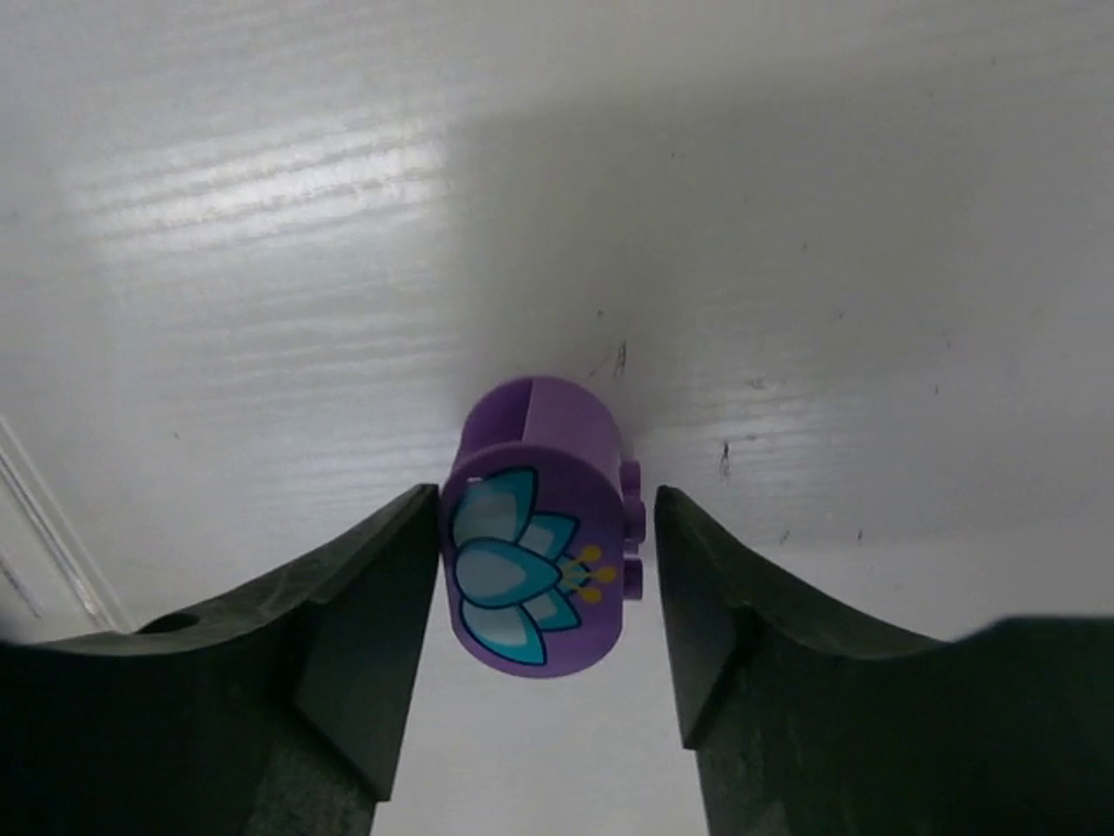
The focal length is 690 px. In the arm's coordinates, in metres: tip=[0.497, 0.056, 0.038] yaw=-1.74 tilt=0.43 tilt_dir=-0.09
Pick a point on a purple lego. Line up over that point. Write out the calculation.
Purple lego: at (543, 512)
Where the gripper would land: (545, 500)
Error right in the image ≈ 0.000 m
Error up in the image ≈ 0.004 m
Image right, in the arm's axes = (cos(yaw), sin(yaw)) = (cos(-1.74), sin(-1.74)) = (-0.168, -0.986)
Image up, in the arm's axes = (-sin(yaw), cos(yaw)) = (0.986, -0.168)
Move = error right × image right + error up × image up = 0.000 × (-0.168, -0.986) + 0.004 × (0.986, -0.168) = (0.004, -0.001) m
Goal = tip + move = (0.497, 0.056) + (0.004, -0.001) = (0.501, 0.055) m
Distance to move = √(0.004² + (-0.001)²) = 0.004 m
Lined up before moving (within 0.02 m)? 0.004 < 0.02, so yes
